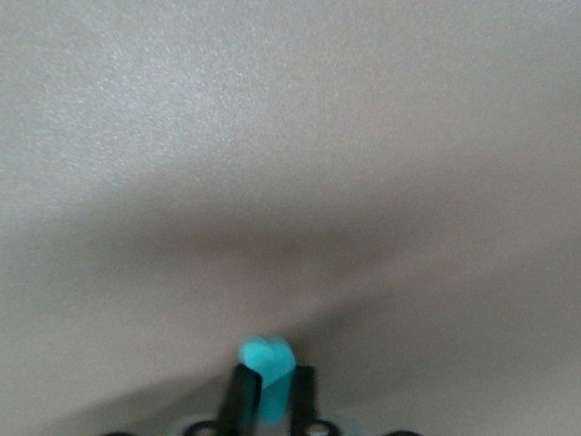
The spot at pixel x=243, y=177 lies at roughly 15.3 cm from the camera.
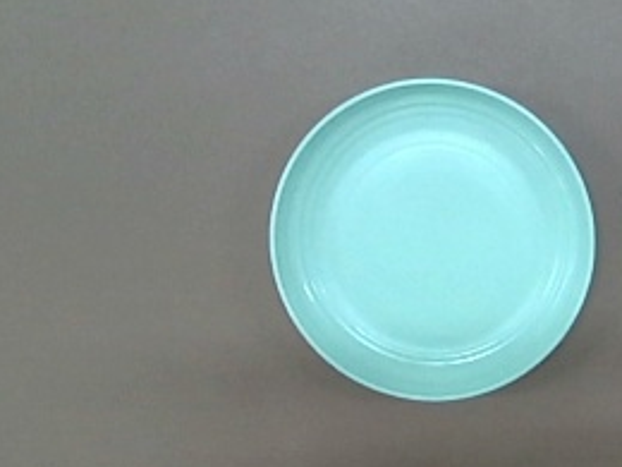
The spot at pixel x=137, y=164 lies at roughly 62.0 cm from the camera.
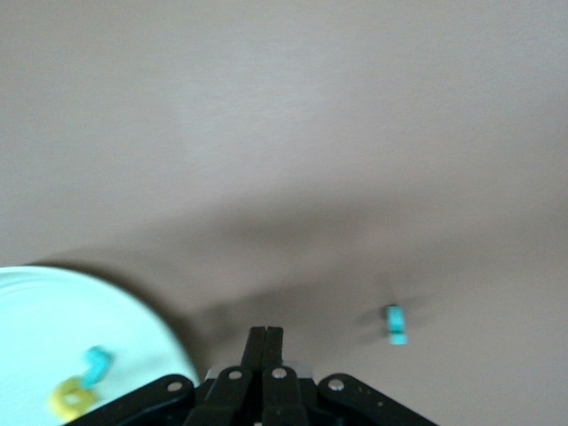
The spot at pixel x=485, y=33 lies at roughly 22.1 cm from the camera.
